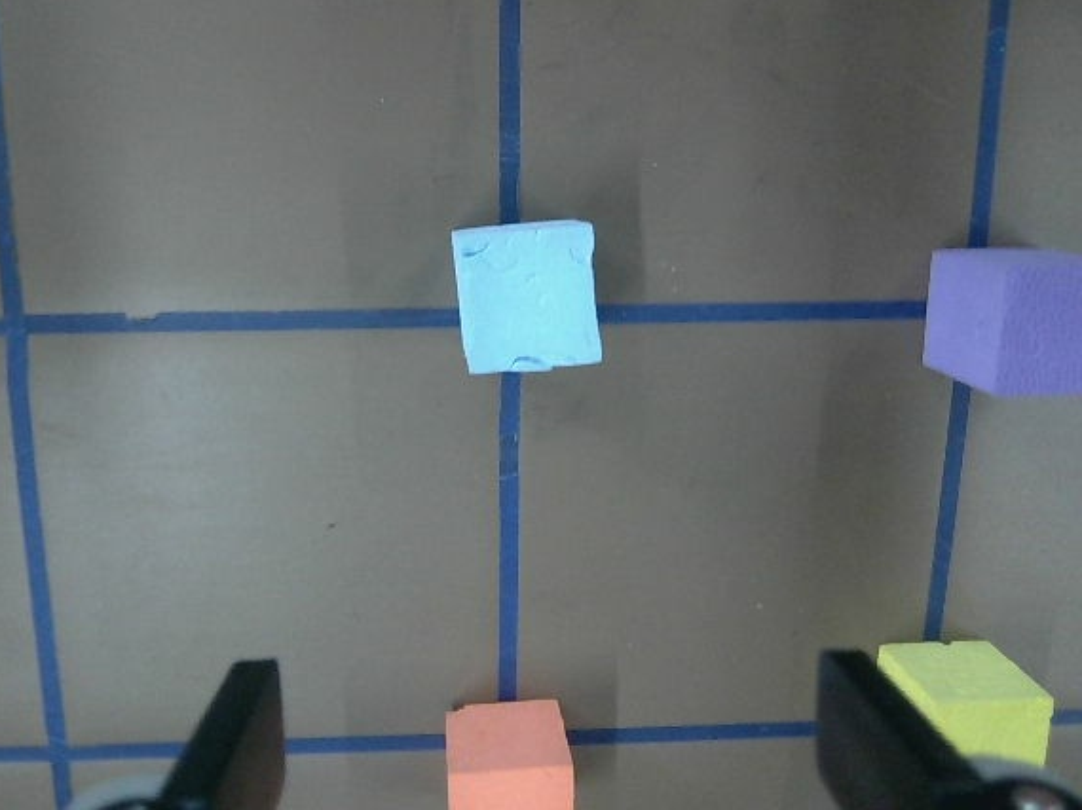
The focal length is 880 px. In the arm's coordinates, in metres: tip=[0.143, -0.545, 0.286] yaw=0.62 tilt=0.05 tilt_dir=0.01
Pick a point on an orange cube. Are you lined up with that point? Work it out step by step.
Orange cube: pixel (505, 748)
Spot straight below the gripper: (478, 387)
Gap right in the image ≈ 0.009 m
Gap up in the image ≈ -0.180 m
Image right, in the arm's axes = (cos(yaw), sin(yaw)) = (cos(0.62), sin(0.62)) = (0.814, 0.581)
Image up, in the arm's axes = (-sin(yaw), cos(yaw)) = (-0.581, 0.814)
Move = gap right · image right + gap up · image up = 0.009 · (0.814, 0.581) + (-0.180) · (-0.581, 0.814) = (0.112, -0.141) m
Goal = tip + move = (0.143, -0.545) + (0.112, -0.141) = (0.255, -0.686) m
Length of the move = √(0.112² + (-0.141)²) = 0.180 m
Lined up (within 0.02 m)? 0.180 ≥ 0.02, so no
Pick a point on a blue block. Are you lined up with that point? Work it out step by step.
Blue block: pixel (526, 302)
Spot straight below the gripper: (478, 387)
Gap right in the image ≈ 0.020 m
Gap up in the image ≈ 0.048 m
Image right, in the arm's axes = (cos(yaw), sin(yaw)) = (cos(0.62), sin(0.62)) = (0.814, 0.581)
Image up, in the arm's axes = (-sin(yaw), cos(yaw)) = (-0.581, 0.814)
Move = gap right · image right + gap up · image up = 0.020 · (0.814, 0.581) + 0.048 · (-0.581, 0.814) = (-0.012, 0.051) m
Goal = tip + move = (0.143, -0.545) + (-0.012, 0.051) = (0.131, -0.494) m
Length of the move = √((-0.012)² + 0.051²) = 0.052 m
Lined up (within 0.02 m)? 0.052 ≥ 0.02, so no
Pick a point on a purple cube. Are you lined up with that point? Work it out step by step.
Purple cube: pixel (1003, 308)
Spot straight below the gripper: (478, 387)
Gap right in the image ≈ 0.232 m
Gap up in the image ≈ 0.041 m
Image right, in the arm's axes = (cos(yaw), sin(yaw)) = (cos(0.62), sin(0.62)) = (0.814, 0.581)
Image up, in the arm's axes = (-sin(yaw), cos(yaw)) = (-0.581, 0.814)
Move = gap right · image right + gap up · image up = 0.232 · (0.814, 0.581) + 0.041 · (-0.581, 0.814) = (0.165, 0.168) m
Goal = tip + move = (0.143, -0.545) + (0.165, 0.168) = (0.308, -0.377) m
Length of the move = √(0.165² + 0.168²) = 0.235 m
Lined up (within 0.02 m)? 0.235 ≥ 0.02, so no
